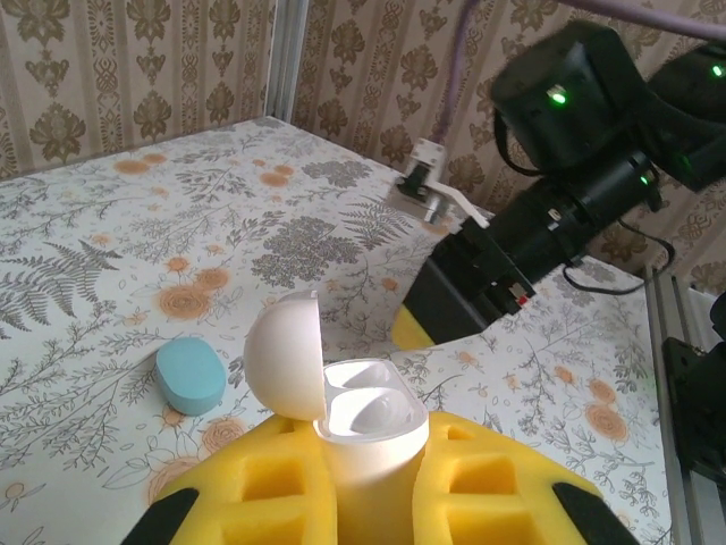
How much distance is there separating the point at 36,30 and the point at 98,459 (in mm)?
470

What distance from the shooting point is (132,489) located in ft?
0.858

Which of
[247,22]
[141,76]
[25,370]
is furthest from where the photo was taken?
[247,22]

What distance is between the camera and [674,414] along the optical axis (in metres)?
0.432

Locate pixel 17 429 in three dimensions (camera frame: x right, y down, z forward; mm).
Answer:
(-218, 98, 273)

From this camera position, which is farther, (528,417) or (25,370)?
(528,417)

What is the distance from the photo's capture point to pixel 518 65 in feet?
0.872

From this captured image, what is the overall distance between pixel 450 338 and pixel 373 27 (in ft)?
2.147

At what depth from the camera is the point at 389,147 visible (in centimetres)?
82.8

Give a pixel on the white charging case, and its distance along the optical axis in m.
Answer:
(369,436), 0.074 m

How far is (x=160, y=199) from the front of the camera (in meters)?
0.520

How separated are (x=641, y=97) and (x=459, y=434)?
254mm

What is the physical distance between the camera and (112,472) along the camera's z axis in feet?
0.874

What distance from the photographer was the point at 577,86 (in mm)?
240

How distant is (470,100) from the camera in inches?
28.64

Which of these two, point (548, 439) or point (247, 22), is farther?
point (247, 22)

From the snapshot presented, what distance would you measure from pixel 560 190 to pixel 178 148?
54.5 cm

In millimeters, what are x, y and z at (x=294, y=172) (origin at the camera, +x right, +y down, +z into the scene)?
(-110, -153, 668)
